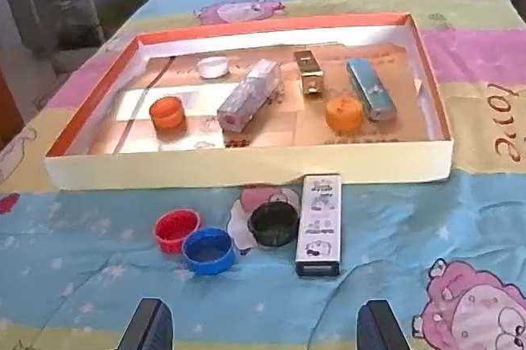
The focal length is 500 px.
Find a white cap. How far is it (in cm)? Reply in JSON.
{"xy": [212, 66], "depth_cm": 46.3}
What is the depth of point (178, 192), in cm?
34.9
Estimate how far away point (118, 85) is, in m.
0.474
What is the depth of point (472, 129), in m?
0.361
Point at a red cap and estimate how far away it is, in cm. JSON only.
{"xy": [176, 228], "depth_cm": 31.3}
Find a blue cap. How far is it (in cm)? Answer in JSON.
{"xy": [208, 250], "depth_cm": 29.7}
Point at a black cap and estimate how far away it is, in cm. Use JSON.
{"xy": [274, 224], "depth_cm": 30.3}
